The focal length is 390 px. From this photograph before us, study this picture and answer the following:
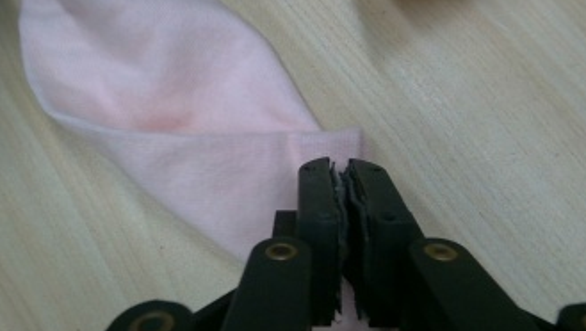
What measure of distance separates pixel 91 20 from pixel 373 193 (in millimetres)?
115

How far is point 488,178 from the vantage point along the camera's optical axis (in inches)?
4.64

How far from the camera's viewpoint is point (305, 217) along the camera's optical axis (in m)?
0.076

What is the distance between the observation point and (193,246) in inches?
4.81

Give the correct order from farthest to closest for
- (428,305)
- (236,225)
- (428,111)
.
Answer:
(428,111), (236,225), (428,305)

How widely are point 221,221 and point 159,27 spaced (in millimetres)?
68

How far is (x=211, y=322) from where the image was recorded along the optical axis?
0.062 m

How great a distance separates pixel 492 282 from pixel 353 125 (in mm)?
72

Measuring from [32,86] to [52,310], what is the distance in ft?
0.243

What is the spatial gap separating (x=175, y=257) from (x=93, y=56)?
0.074m

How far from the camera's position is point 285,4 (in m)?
0.134

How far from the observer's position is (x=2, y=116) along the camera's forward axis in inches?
5.35

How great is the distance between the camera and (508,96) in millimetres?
122

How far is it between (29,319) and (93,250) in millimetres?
28

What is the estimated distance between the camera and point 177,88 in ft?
0.424

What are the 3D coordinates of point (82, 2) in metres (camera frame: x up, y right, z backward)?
(0.056, -0.072, -0.135)

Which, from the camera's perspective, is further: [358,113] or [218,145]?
[358,113]

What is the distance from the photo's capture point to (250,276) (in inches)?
2.51

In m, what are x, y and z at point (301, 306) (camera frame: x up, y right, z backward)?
(-0.021, 0.001, -0.057)

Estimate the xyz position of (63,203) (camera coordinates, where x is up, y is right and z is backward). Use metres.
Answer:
(-0.013, -0.075, -0.128)

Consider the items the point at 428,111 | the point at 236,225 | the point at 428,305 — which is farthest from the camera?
the point at 428,111

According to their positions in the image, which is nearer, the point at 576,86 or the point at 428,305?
the point at 428,305
